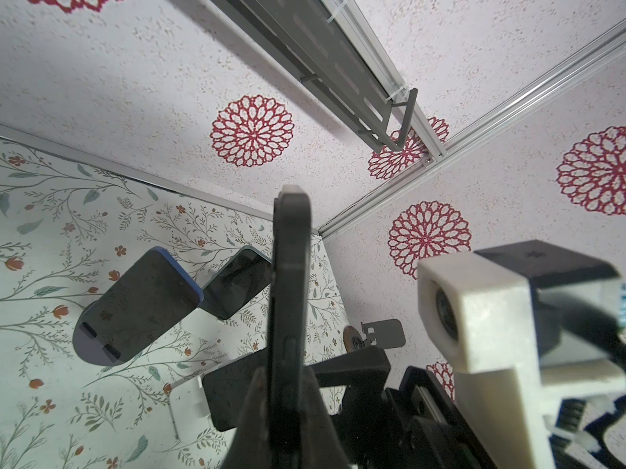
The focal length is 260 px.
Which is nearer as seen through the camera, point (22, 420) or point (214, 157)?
point (22, 420)

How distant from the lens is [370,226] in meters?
0.867

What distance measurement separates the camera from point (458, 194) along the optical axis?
2.410ft

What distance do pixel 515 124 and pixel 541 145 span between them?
7.3cm

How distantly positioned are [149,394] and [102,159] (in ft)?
1.232

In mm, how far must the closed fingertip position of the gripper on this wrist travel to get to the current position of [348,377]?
64

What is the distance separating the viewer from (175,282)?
0.249 meters

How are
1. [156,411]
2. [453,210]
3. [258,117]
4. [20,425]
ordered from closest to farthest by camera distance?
[20,425] → [156,411] → [258,117] → [453,210]

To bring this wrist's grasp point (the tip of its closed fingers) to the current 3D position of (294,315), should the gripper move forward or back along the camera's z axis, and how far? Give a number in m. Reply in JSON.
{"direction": "back", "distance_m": 0.029}

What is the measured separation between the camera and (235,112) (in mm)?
467

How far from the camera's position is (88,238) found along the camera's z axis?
0.350 m

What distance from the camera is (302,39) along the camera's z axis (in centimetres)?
31.8

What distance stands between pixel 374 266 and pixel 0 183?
0.818 m

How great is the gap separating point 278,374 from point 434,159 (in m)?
0.782

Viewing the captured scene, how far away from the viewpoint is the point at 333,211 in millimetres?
886

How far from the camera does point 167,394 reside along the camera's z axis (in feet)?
1.141

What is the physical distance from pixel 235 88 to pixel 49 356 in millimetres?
431

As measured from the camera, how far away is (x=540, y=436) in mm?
92

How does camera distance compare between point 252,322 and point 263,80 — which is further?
point 252,322

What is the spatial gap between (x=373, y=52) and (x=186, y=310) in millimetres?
437

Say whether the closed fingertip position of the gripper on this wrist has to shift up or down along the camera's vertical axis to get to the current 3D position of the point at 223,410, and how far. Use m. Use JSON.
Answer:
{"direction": "down", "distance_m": 0.172}

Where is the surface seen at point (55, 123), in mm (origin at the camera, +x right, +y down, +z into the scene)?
(-406, -165, 370)

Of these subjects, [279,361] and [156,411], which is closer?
[279,361]

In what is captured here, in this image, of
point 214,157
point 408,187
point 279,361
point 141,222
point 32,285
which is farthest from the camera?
point 408,187

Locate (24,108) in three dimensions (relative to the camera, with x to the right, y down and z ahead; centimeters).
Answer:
(-42.3, -17.5, 33.9)

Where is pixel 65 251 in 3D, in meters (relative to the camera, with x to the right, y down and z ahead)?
(-0.337, 0.021, 0.322)

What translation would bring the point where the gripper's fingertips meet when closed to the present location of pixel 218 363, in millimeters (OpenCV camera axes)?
(-149, 152, 333)
